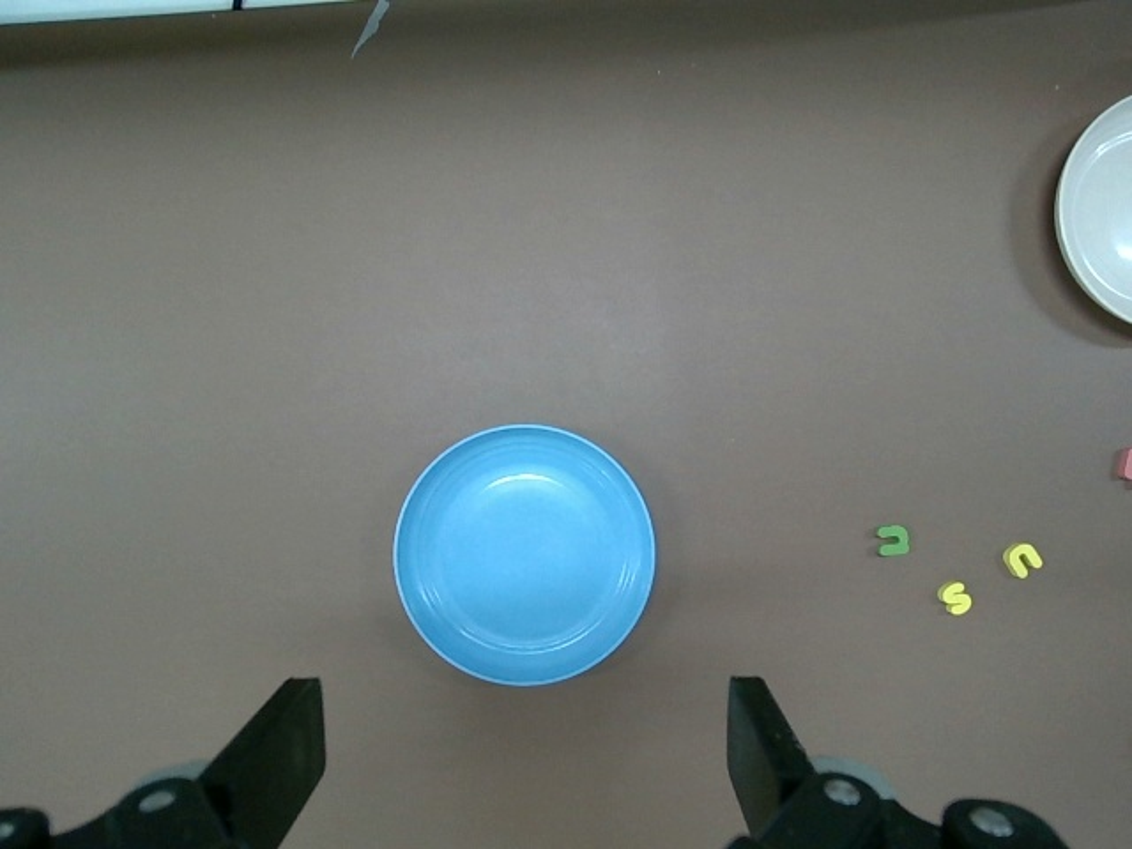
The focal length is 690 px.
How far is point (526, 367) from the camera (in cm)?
55.2
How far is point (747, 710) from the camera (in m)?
0.133
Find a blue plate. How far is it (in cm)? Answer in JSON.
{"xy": [524, 549], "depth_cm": 53.9}
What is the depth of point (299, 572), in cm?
54.3
